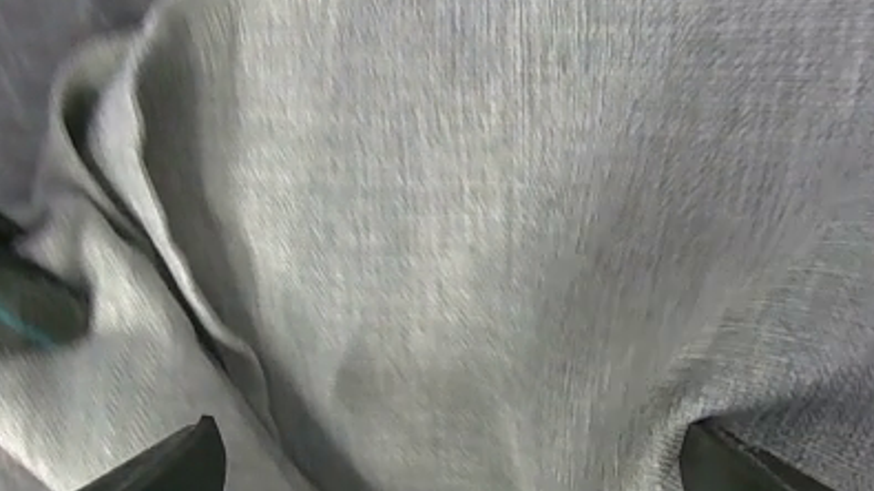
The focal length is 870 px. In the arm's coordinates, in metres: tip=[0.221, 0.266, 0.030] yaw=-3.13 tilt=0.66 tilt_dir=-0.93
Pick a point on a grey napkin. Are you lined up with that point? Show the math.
Grey napkin: at (505, 193)
Going straight down, the gripper lands at: (491, 409)
Offset right in the image ≈ 0.002 m
Offset up in the image ≈ 0.041 m
Image right, in the arm's axes = (cos(yaw), sin(yaw)) = (cos(-3.13), sin(-3.13)) = (-1.000, -0.012)
Image up, in the arm's axes = (-sin(yaw), cos(yaw)) = (0.012, -1.000)
Move = offset right · image right + offset up · image up = 0.002 · (-1.000, -0.012) + 0.041 · (0.012, -1.000) = (-0.002, -0.041) m
Goal = tip + move = (0.221, 0.266) + (-0.002, -0.041) = (0.219, 0.225) m
Length of the move = √((-0.002)² + (-0.041)²) = 0.041 m
Lined up (within 0.02 m)? 0.041 ≥ 0.02, so no
